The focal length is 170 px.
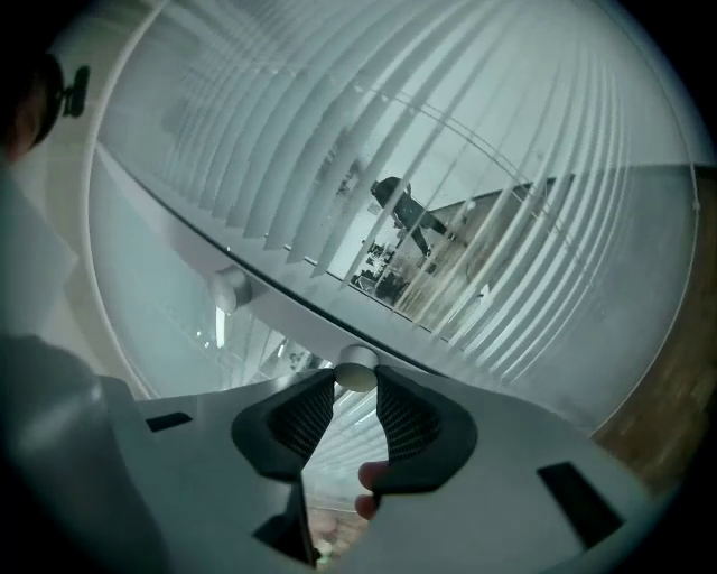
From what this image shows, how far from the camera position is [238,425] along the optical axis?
0.138 ft

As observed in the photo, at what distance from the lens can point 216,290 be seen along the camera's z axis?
0.101m

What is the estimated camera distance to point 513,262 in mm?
92

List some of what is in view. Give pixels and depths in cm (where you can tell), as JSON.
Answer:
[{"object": "blinds", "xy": [447, 168]}, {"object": "knob", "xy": [359, 368], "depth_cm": 10.1}]

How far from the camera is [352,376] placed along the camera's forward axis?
0.336 ft

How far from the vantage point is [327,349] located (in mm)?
111

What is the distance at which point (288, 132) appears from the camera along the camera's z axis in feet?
0.300

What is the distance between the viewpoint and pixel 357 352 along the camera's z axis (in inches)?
4.18

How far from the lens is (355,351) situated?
0.107 m
